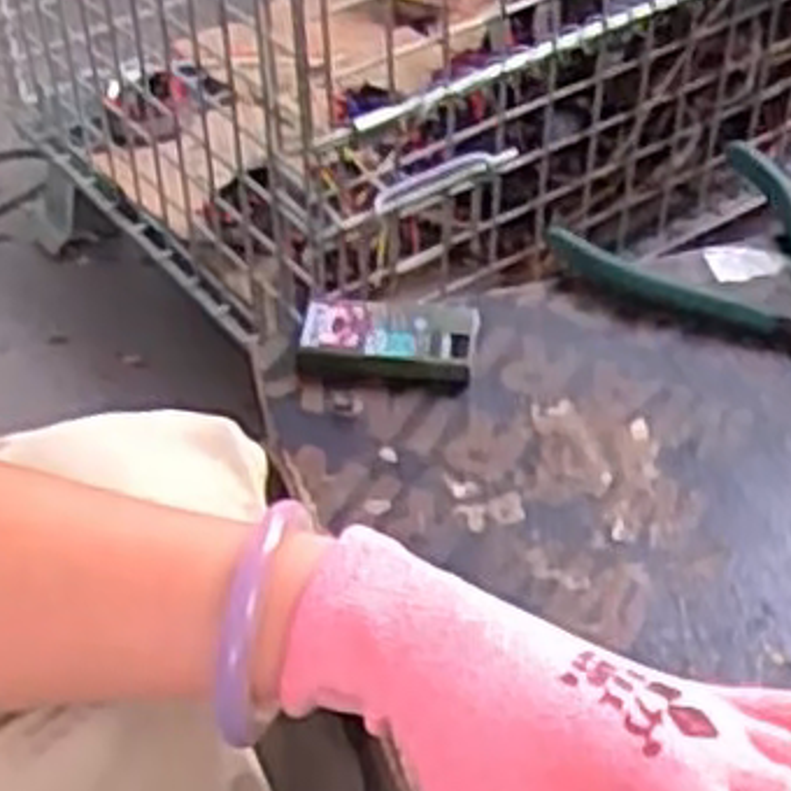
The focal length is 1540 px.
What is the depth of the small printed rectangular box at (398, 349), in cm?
59.7
